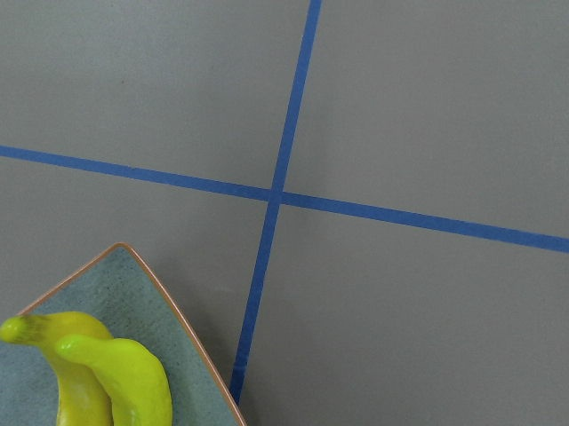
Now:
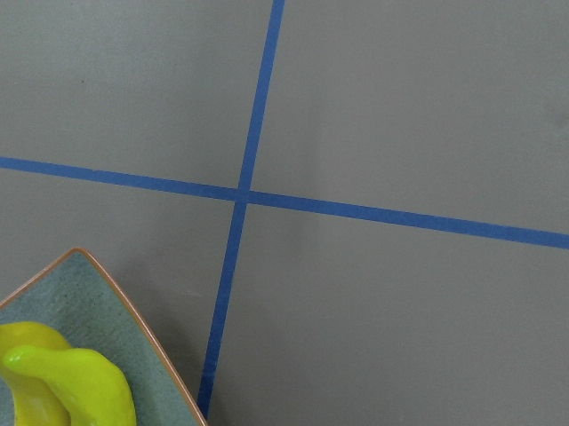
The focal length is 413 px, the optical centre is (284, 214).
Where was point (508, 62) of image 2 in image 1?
[545, 70]
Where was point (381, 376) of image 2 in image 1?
[409, 376]
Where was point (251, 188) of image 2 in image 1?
[284, 189]
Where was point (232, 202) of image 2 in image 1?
[265, 203]
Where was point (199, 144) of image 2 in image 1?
[234, 145]
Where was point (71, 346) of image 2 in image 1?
[112, 336]
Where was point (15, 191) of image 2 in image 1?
[57, 186]
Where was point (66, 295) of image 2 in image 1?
[108, 288]
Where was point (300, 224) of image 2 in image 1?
[331, 225]
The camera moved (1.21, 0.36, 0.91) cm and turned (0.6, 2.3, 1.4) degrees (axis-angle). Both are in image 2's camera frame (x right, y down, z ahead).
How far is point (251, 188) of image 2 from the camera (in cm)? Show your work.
Match in image 1: (284, 189)
Lens distortion: small
With the camera's turn undone = (284, 189) rotated by (-0.6, -2.3, -1.4) degrees = (267, 194)
Parallax in x = 267 - 251 = 16 px
Pixels from centre = 267 - 284 = -17 px
Depth = (focal length * move right - pixels from centre * move ahead) / parallax = (413 * 1.21 - (-17) * 0.91) / 16 = (499.73 - (-15.47)) / 16 = 515.2 / 16 = 32.2 cm
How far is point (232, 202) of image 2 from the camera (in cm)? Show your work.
Match in image 1: (265, 203)
Lens distortion: small
With the camera's turn undone = (265, 203) rotated by (-0.6, -2.3, -1.4) degrees = (248, 208)
Parallax in x = 248 - 232 = 16 px
Pixels from centre = 248 - 284 = -36 px
Depth = (focal length * move right - pixels from centre * move ahead) / parallax = (413 * 1.21 - (-36) * 0.91) / 16 = (499.73 - (-32.76)) / 16 = 532.49 / 16 = 33.3 cm
